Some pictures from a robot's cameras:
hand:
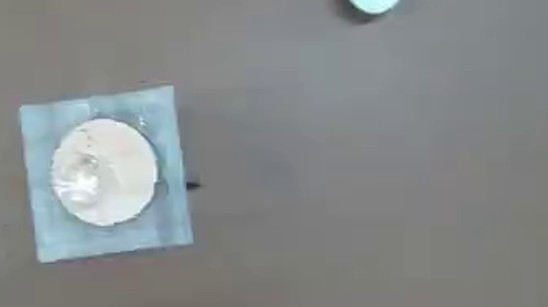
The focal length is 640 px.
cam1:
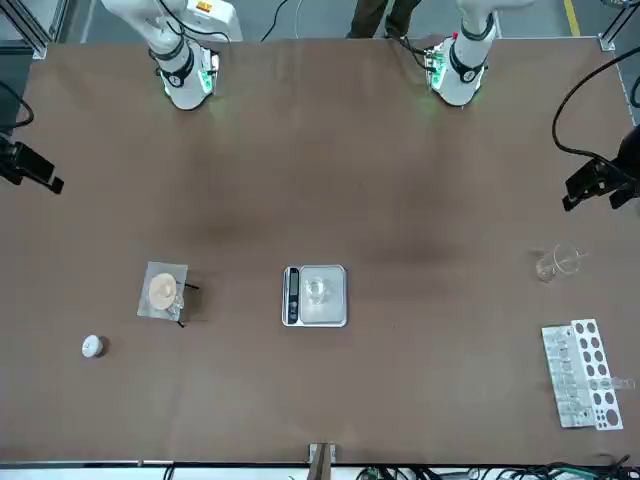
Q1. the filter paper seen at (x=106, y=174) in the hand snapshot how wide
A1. About 0.124 meters.

